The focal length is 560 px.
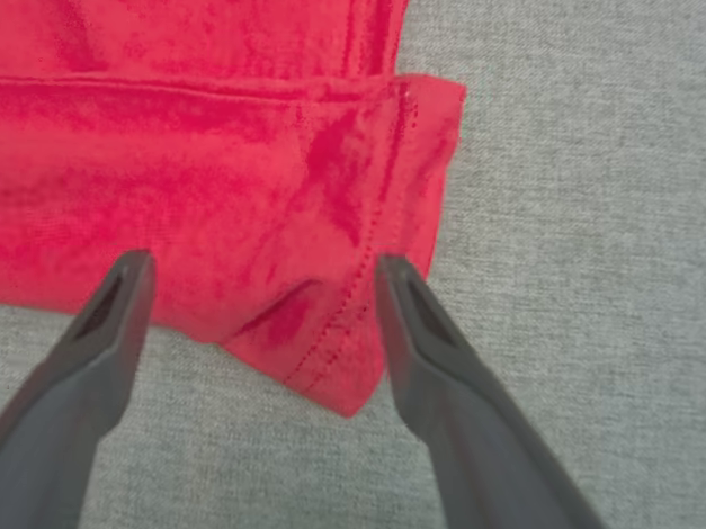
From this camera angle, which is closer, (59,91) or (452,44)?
(59,91)

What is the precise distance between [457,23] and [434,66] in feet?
0.053

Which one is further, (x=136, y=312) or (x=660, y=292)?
(x=660, y=292)

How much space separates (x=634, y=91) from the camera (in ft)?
0.537

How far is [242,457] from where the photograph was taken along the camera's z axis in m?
0.143

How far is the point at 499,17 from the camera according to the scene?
0.165 metres

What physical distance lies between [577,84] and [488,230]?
0.162 ft

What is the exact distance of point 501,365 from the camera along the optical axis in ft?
0.493

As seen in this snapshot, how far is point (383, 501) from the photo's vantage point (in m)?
0.145

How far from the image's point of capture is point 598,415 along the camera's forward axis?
0.494 ft

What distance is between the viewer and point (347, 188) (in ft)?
0.465

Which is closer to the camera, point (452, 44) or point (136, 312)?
point (136, 312)

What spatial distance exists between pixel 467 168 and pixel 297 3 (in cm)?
6.8

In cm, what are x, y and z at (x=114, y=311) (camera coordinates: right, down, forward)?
(-3.8, 0.8, 8.3)

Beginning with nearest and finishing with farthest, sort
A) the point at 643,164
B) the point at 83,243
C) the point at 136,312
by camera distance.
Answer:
the point at 136,312, the point at 83,243, the point at 643,164

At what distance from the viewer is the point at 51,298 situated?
0.456 feet

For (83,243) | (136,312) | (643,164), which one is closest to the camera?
(136,312)

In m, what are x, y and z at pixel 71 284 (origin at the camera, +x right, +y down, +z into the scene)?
(-0.075, 0.006, 0.138)

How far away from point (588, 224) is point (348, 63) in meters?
0.076

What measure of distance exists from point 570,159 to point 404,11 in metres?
0.062

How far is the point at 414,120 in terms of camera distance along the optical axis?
14.3 cm

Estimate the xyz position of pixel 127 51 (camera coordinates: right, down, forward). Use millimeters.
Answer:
(-65, -62, 148)

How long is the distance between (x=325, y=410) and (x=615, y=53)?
127 mm
